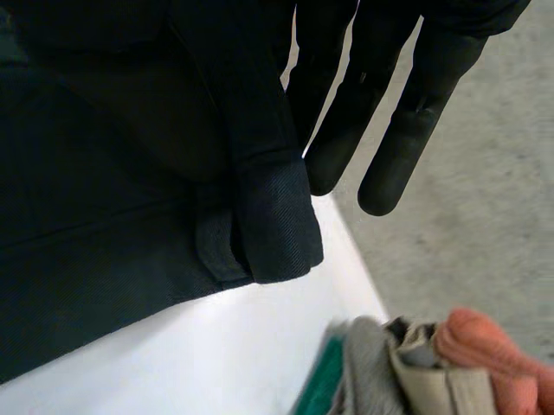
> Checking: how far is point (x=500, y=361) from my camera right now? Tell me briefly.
Estimated at 0.228 m.
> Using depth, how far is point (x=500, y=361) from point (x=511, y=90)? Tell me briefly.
It's about 0.420 m.
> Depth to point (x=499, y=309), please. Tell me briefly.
Looks like 0.539 m.
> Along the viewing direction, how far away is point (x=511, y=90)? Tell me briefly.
It's about 0.487 m away.
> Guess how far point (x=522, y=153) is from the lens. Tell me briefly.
Maybe 0.493 m.
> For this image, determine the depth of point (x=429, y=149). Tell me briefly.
Around 0.543 m.
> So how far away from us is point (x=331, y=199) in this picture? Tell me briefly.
0.613 m.
